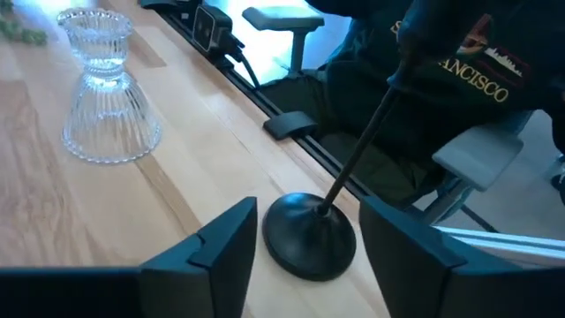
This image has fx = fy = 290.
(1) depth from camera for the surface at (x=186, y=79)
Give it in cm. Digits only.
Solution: 33.4
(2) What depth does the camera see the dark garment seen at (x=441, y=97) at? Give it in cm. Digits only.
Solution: 57.9
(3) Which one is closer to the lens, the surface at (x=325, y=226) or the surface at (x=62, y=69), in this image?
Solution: surface at (x=325, y=226)
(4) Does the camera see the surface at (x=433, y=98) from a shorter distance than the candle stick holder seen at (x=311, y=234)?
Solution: No.
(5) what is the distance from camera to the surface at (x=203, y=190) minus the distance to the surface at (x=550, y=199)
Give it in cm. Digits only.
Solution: -147.6
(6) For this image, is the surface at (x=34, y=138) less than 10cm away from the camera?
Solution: No.
